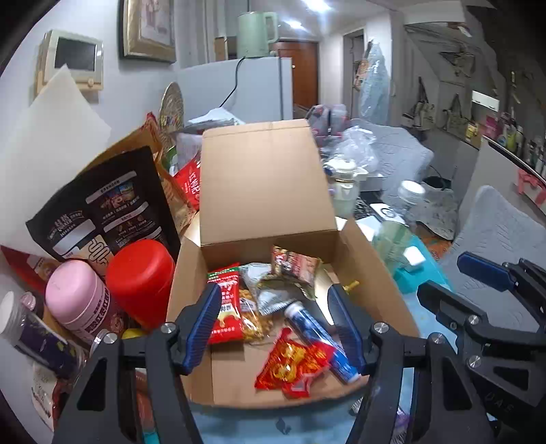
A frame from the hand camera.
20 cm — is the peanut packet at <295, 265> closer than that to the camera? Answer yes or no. no
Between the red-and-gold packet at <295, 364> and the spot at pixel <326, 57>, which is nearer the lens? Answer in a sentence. In the comparison between the spot at pixel <326, 57> and the red-and-gold packet at <295, 364>, the closer to the camera is the red-and-gold packet at <295, 364>.
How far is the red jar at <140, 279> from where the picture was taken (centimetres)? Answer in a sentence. The range from the camera to the red jar at <140, 279> is 19.4 cm.
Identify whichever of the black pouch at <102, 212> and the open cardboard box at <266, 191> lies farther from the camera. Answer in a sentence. Comparing how far the black pouch at <102, 212> and the open cardboard box at <266, 191> are from the camera, the farther is the open cardboard box.
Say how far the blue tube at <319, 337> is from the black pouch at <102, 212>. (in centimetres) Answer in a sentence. The Euclidean distance from the blue tube at <319, 337> to the black pouch at <102, 212> measures 34.9 cm.
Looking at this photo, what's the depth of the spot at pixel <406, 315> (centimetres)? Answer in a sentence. Relative to the camera, the spot at pixel <406, 315> sits at a depth of 17.7 cm.
